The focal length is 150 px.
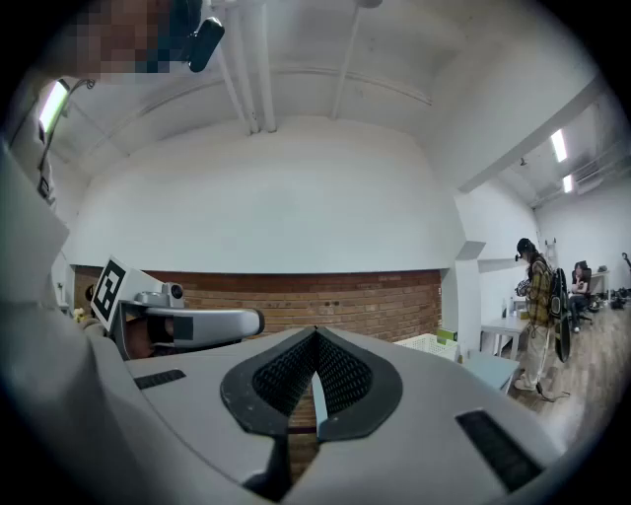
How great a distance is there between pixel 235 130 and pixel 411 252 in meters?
2.069

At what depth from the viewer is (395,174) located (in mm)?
1228

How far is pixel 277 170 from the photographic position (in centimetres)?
111.1

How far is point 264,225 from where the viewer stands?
101.2cm

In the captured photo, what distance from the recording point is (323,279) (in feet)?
3.674

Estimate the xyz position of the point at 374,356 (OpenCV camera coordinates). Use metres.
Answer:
(0.031, 0.053, 0.066)

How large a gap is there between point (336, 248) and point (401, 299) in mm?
736

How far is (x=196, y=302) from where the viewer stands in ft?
3.240

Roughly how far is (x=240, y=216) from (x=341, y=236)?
2.486ft

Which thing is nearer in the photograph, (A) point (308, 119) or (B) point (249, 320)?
(B) point (249, 320)

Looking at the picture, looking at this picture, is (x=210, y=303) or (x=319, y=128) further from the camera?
(x=319, y=128)

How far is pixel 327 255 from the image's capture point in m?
1.010

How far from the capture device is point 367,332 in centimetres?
106.6

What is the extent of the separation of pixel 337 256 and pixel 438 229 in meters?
1.038

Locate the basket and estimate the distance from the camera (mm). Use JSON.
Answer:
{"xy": [429, 344], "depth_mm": 759}

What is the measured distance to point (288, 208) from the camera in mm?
1052

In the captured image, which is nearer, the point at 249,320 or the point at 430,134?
the point at 249,320

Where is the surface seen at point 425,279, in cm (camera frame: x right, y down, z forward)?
(102.2, 22.7, 119.8)
